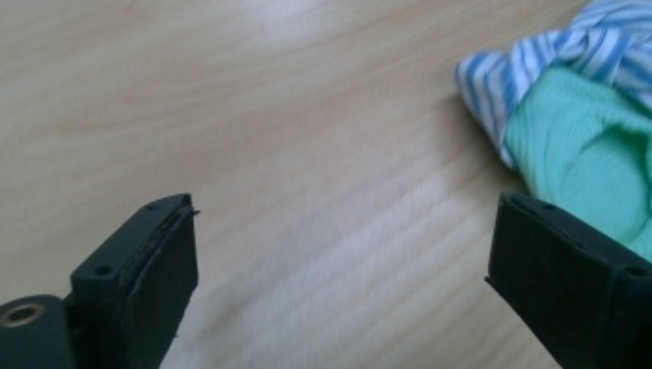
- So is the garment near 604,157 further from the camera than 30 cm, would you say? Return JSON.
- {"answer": false}
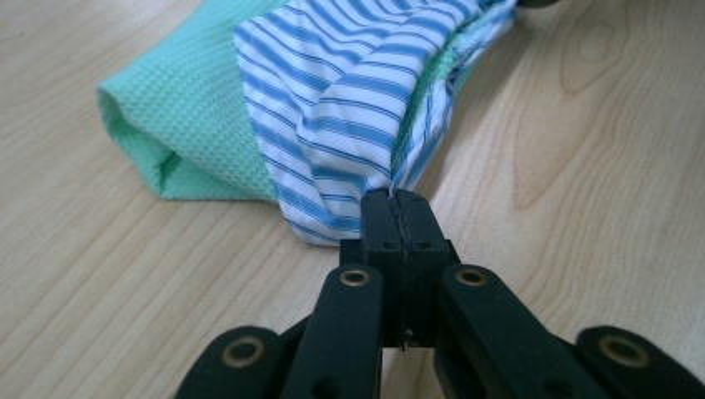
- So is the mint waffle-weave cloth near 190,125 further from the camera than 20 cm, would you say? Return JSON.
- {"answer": false}
